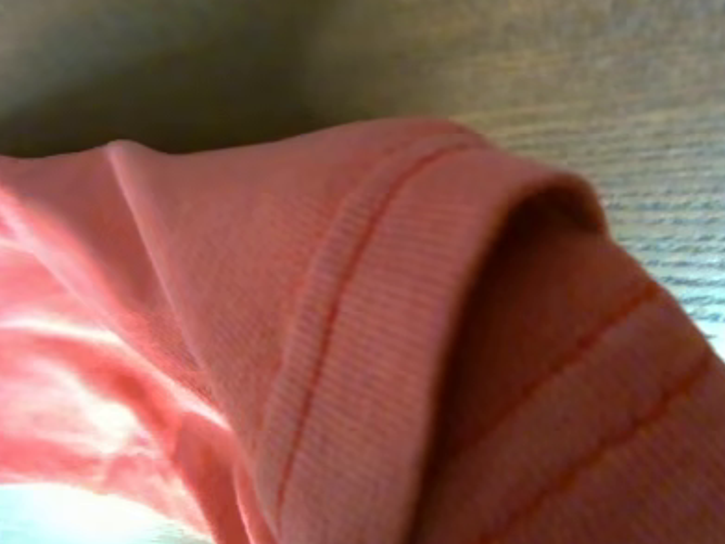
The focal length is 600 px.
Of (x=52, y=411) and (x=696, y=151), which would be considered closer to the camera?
(x=696, y=151)

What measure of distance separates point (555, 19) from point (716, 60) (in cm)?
3.9

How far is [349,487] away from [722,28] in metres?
0.139

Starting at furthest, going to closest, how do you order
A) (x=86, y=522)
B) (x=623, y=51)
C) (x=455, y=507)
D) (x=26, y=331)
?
1. (x=86, y=522)
2. (x=26, y=331)
3. (x=623, y=51)
4. (x=455, y=507)

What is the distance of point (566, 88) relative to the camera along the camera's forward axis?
0.506ft

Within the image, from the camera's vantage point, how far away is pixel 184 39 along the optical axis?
0.601ft

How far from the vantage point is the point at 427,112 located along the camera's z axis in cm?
16.8

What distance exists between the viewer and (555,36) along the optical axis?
0.151 m

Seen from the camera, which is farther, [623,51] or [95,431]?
[95,431]

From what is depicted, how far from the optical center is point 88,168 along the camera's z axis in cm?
20.0

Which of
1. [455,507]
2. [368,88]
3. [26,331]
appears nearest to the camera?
[455,507]

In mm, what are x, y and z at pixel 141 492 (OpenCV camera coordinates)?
(-90, 90, 246)

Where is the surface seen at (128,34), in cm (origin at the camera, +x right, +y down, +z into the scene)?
(-7.1, -7.3, 18.8)

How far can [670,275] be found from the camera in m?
0.162

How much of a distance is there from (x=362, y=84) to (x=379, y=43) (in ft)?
0.039

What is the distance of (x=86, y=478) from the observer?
0.255 metres

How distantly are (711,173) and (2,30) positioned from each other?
0.220m

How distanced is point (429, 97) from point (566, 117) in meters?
0.037

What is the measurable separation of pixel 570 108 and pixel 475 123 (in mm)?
25

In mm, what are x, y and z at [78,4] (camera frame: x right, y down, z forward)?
(-87, -82, 190)

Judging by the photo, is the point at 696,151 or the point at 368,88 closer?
the point at 696,151

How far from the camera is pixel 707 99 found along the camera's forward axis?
5.68 inches

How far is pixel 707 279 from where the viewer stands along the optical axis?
0.159 m
